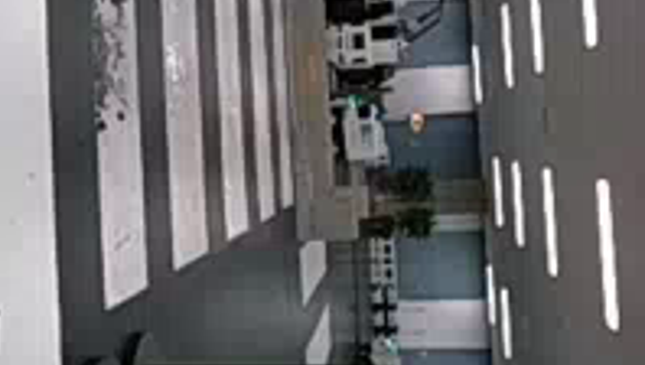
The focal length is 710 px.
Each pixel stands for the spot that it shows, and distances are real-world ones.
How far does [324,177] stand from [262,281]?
8.258 feet

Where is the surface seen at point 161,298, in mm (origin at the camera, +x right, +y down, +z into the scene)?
(-683, 483, 2979)

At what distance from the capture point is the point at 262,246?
504.9 cm

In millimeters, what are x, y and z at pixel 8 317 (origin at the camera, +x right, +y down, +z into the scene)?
(-228, 98, 502)

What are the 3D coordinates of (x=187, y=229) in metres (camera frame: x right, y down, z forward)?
(-0.646, 0.220, 3.341)

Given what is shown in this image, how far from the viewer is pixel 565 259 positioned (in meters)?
7.982

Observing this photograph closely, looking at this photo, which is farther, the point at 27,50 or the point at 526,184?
the point at 526,184

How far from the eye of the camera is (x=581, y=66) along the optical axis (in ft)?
22.128

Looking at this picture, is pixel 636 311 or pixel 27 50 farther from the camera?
pixel 636 311

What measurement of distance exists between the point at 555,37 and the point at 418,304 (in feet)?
25.716

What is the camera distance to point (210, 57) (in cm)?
386.2

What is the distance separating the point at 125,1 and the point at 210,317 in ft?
5.701

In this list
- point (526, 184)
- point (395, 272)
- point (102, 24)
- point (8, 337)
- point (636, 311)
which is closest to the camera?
point (8, 337)

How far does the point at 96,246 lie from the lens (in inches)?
92.78

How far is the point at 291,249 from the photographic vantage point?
631.7 centimetres

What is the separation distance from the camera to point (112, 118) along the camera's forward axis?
8.275 feet

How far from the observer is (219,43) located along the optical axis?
4.038 metres

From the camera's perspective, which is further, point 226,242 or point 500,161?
point 500,161

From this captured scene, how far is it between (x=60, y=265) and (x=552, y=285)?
7505mm

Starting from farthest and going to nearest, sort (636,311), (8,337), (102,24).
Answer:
(636,311)
(102,24)
(8,337)

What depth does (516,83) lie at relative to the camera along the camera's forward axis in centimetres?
1016.8

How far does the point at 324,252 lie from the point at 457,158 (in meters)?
6.357

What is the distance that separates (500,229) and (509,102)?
2728 millimetres
